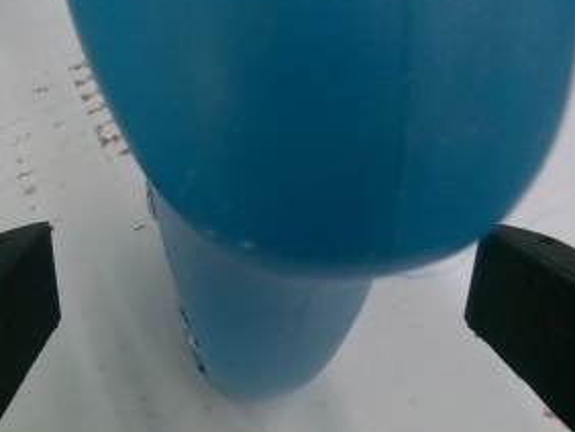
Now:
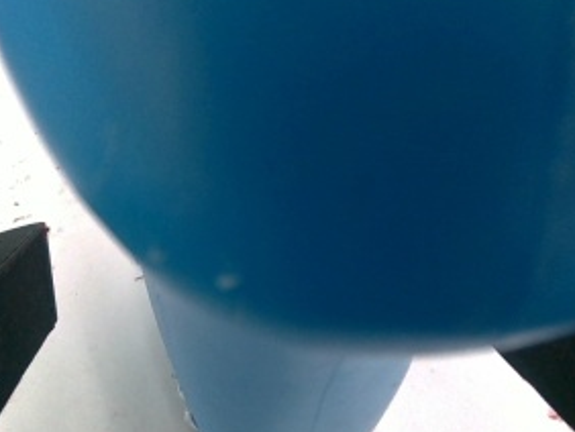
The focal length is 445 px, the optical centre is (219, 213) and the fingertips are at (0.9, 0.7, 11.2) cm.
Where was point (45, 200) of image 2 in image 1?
[47, 157]
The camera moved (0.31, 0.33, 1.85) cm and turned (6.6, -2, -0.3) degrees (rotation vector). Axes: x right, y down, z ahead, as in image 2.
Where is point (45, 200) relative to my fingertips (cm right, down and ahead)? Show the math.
Match in image 1: (47, 157)
Lens distortion: small
With the camera's turn undone = (47, 157) rotated by (-6.6, 2, 0.3) degrees = (66, 208)
Parallax in x = 66 − 45 = 21 px
Pixels from centre = 66 − 219 = -153 px
Depth = (focal length × move right − pixels from centre × move ahead) ÷ parallax = (445 × 0.31 − (-153) × 1.85) ÷ 21 = (137.95 − (-283.05)) ÷ 21 = 421 ÷ 21 = 20.0 cm
Right of the camera = (x − centre x) × depth ÷ focal length = (45 − 219) × 20.0 ÷ 445 = -7.8 cm
Down from the camera = (y − centre y) × depth ÷ focal length = (200 − 213) × 20.0 ÷ 445 = -0.6 cm
Offset = (right, down, depth) − fingertips = (-7.8, -0.6, 20.0) − (0.9, 0.7, 11.2) = (-8.7, -1.3, 8.8) cm
Would closing now pinch that exact spot? no
